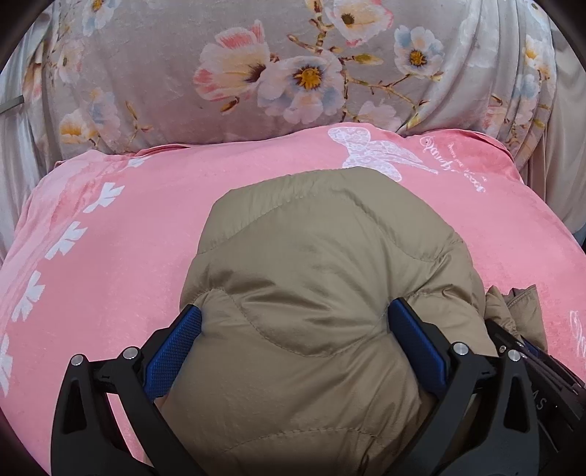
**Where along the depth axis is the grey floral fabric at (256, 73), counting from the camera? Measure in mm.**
About 401 mm

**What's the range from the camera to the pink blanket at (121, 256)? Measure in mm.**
About 241 mm

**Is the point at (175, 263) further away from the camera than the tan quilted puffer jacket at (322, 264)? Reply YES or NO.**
YES

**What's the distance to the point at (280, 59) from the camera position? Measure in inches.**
About 15.1 in

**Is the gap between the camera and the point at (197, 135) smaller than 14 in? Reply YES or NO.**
NO

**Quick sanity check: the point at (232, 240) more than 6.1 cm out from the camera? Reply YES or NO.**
YES

